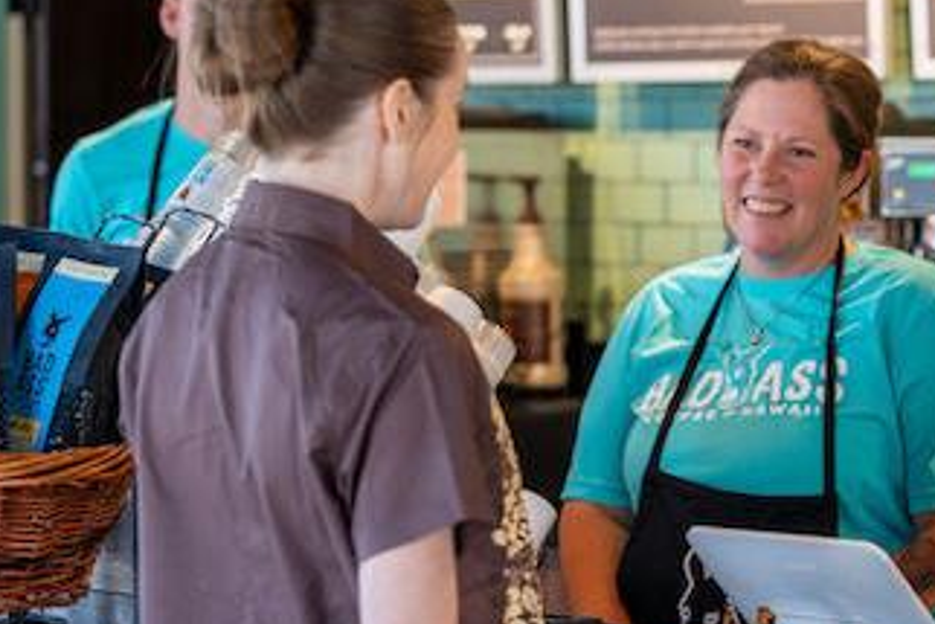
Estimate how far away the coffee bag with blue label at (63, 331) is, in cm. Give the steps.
Endpoints: (86, 240), (51, 451)
Real size: about 22.4 cm
Size in pixels = sqrt((86 - 51)^2 + (451 - 240)^2) = 214 px
Focal length: about 2670 px
Depth = focal length * real size / size in pixels = 2670 * 22.4 / 214 = 279.5 cm
